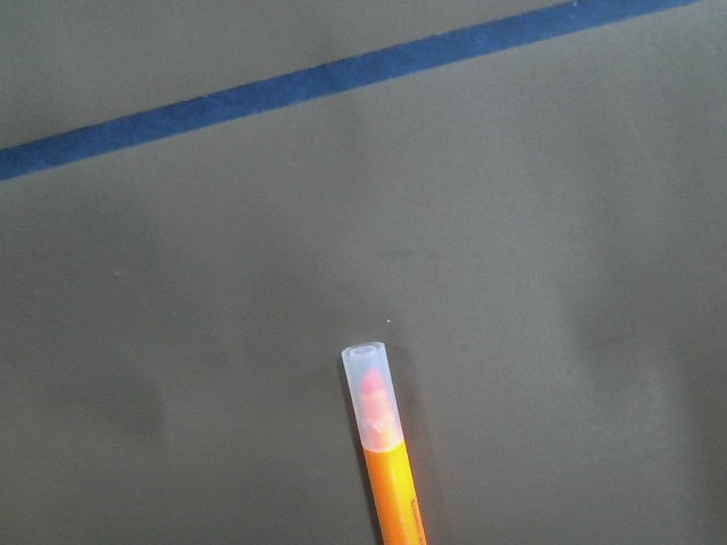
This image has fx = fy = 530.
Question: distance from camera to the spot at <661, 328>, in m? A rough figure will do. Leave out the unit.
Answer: 0.19

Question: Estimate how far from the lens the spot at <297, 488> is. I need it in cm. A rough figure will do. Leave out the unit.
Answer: 20

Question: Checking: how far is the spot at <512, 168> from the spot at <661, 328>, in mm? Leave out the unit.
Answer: 82

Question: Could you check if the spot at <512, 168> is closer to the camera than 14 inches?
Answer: Yes

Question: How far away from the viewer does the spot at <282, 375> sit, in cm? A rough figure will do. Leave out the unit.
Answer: 19

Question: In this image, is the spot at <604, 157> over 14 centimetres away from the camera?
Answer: Yes

